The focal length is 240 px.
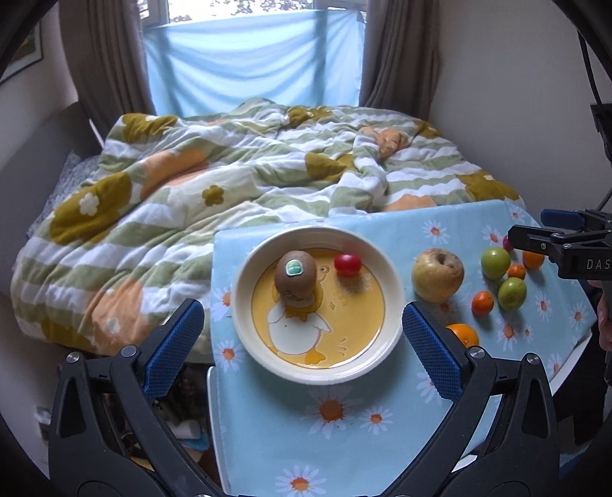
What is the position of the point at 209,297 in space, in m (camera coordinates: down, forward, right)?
(0.133, 0.456, -0.201)

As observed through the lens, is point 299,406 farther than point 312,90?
No

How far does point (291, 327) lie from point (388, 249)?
18.3 cm

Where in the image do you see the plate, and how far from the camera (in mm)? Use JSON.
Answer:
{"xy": [245, 275], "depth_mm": 273}

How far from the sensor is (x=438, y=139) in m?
0.94

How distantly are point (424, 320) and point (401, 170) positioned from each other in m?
0.83

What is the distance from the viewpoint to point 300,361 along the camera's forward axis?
22.9cm

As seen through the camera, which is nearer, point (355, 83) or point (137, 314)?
point (137, 314)

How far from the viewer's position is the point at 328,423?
188 millimetres

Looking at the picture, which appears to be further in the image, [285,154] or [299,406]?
[285,154]

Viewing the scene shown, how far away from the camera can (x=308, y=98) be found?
1317 mm

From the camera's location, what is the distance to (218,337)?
0.811ft

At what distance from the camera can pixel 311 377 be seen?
196 millimetres

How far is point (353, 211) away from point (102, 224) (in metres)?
0.74

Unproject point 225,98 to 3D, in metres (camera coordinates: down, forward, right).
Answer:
(-0.823, 1.201, -0.479)

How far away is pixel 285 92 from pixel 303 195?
3.140 feet

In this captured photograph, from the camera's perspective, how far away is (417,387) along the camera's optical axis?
207 millimetres

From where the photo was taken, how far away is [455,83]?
2.925 feet
